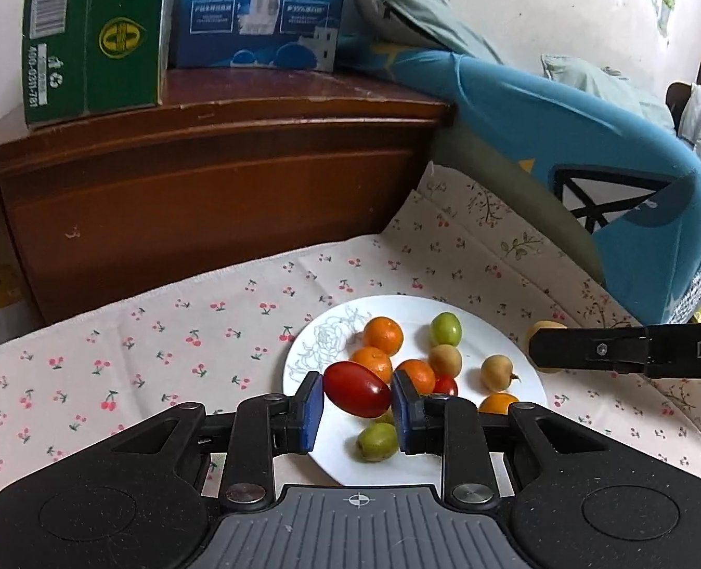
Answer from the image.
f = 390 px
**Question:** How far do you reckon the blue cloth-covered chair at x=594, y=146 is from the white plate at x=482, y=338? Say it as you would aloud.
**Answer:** twenty centimetres

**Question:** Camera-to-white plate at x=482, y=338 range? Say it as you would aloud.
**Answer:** thirty-three centimetres

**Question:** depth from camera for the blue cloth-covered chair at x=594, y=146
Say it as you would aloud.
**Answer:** twenty-seven centimetres

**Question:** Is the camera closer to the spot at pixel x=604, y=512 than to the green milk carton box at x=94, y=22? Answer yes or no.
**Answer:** yes

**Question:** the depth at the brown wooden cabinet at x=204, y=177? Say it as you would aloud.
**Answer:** thirty-two centimetres

